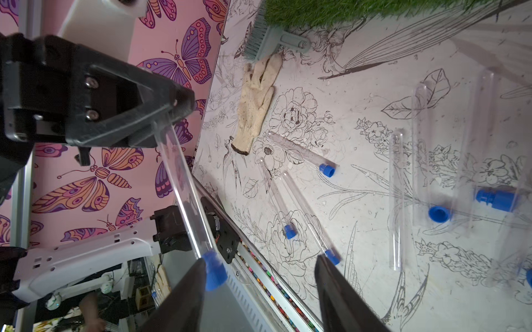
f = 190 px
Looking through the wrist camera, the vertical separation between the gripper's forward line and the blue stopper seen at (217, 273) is 0.03 m down.
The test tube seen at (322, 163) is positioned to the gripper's right.
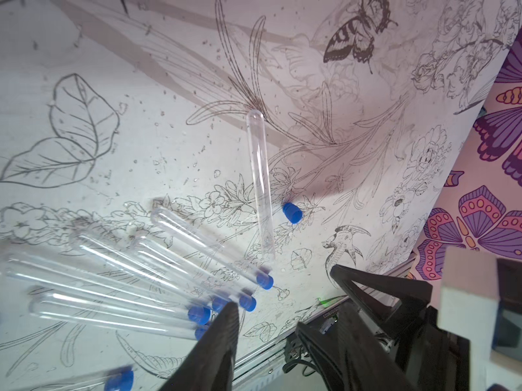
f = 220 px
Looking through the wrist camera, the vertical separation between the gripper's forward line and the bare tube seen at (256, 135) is 0.05 m up.
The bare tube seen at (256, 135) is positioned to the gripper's left.
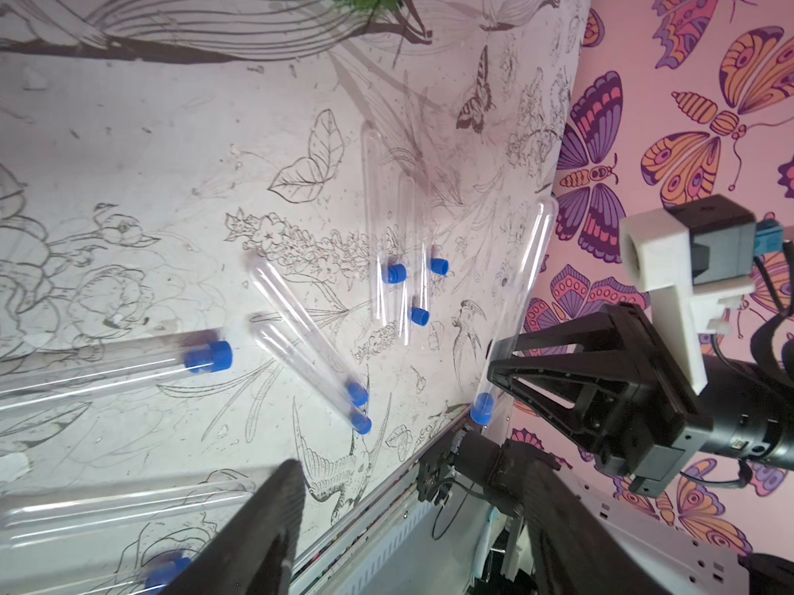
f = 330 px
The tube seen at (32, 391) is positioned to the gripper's left.
